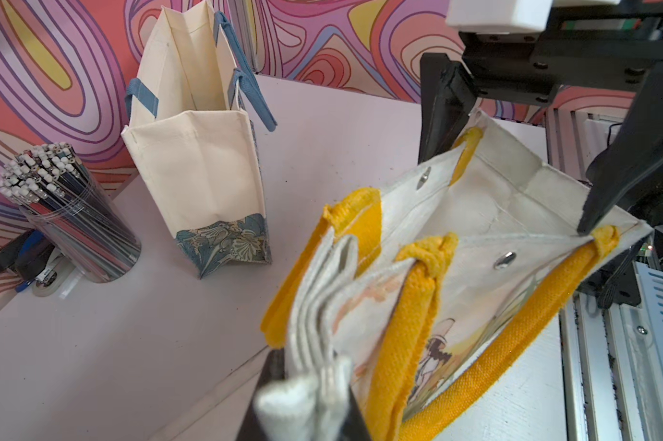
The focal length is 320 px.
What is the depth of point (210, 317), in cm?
43.2
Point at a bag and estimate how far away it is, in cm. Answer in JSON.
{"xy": [189, 137], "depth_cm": 32.9}
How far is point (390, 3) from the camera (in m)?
0.671
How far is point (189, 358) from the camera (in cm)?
40.1
